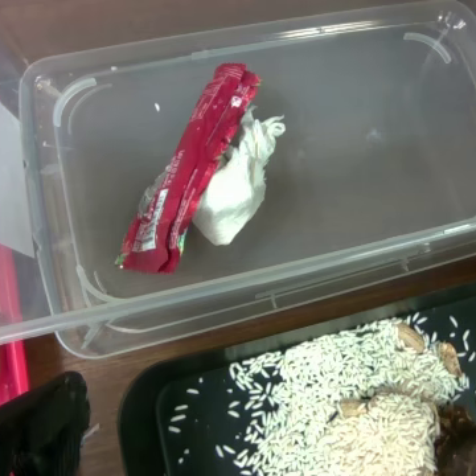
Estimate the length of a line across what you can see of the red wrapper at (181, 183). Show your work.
Physical size ~ 13.0 cm
Opposite edges: (142, 271), (236, 64)
Size in pixels = sqrt((236 - 142)**2 + (271 - 64)**2) = 227 px
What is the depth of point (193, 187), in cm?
22.2
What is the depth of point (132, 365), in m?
0.23
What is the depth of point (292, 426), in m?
0.23
